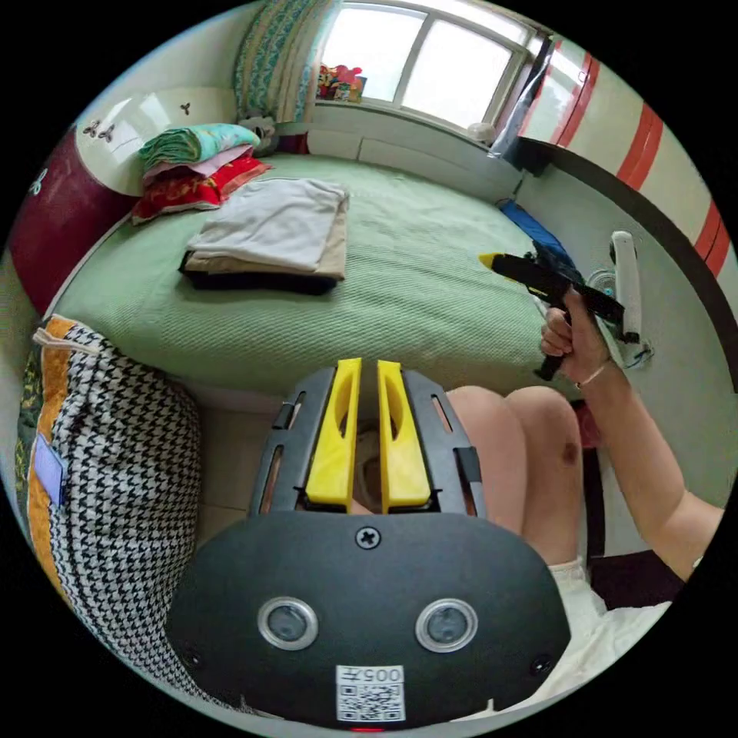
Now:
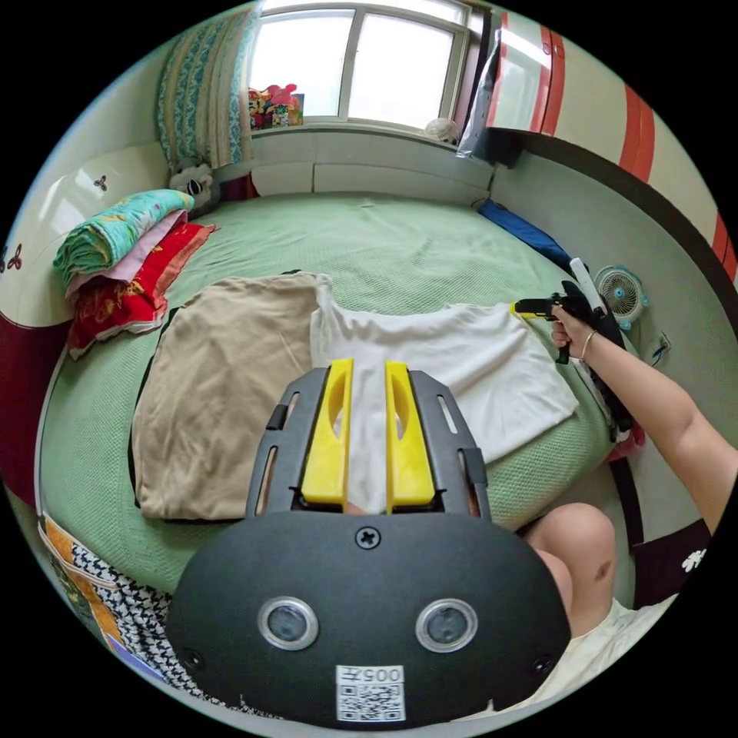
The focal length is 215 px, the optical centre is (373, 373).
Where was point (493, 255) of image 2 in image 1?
[493, 231]
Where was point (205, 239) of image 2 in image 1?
[262, 172]
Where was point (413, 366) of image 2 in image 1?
[396, 248]
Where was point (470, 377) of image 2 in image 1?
[436, 266]
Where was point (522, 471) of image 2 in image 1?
[465, 323]
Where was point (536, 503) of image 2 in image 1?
[478, 357]
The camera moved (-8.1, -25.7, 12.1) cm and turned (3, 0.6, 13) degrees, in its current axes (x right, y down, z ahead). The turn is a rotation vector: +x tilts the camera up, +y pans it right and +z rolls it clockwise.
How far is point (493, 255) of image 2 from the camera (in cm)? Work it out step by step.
In image 1: (493, 231)
Lens distortion: too large to triangulate
Estimated depth ~ 68.4 cm
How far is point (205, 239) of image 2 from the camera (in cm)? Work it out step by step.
In image 1: (262, 172)
Lens distortion: too large to triangulate
Estimated depth ~ 57.6 cm
